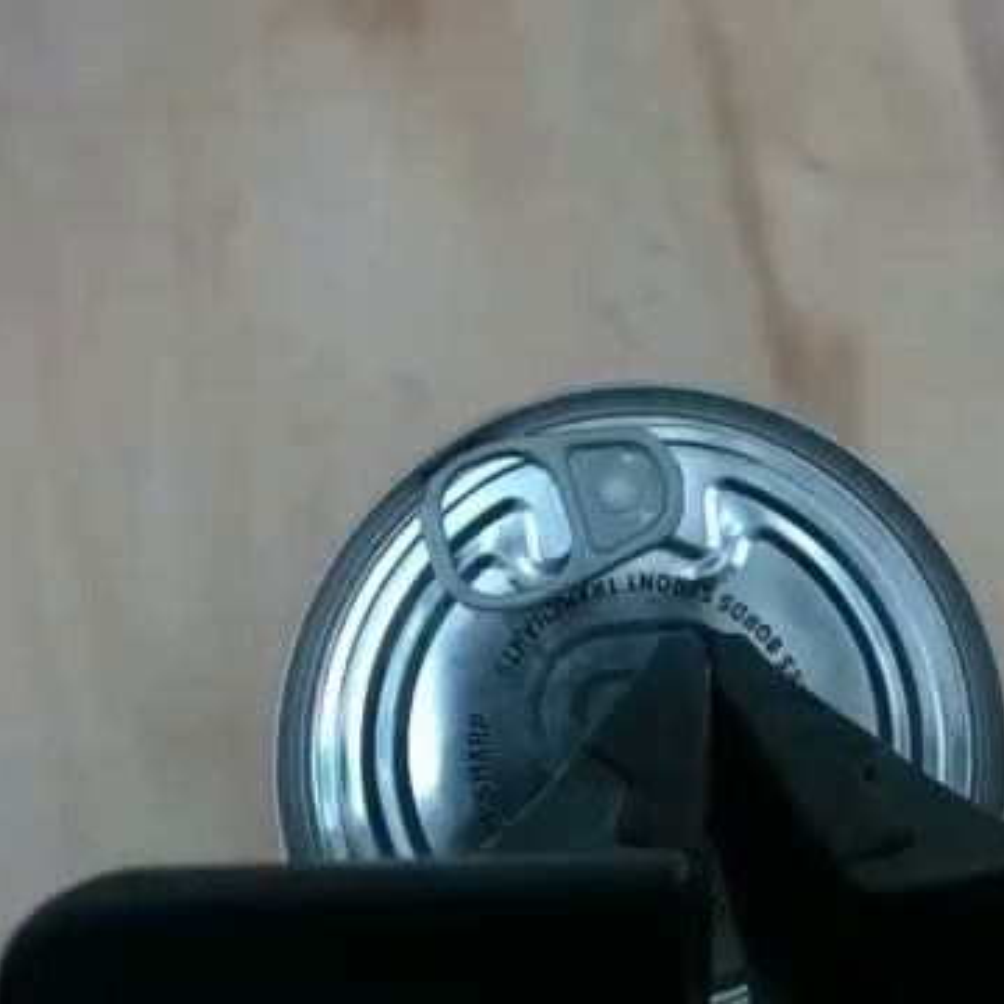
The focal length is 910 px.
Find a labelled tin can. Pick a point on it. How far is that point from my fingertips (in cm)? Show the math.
Where the fingertips would meet: at (704, 670), depth ≈ 11.0 cm
Labelled tin can: at (475, 642), depth ≈ 11.7 cm
Forward = object depth - fingertip depth = 11.7 - 11.0 = 0.7 cm
Right of the fingertips ≈ -2.9 cm
Down from the fingertips ≈ -0.2 cm
Distance = √(forward² + right² + down²) = √(0.7² + (-2.9)² + (-0.2)²) = 3.0 cm
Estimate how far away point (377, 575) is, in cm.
11.7
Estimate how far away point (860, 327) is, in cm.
14.7
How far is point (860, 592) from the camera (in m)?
0.121
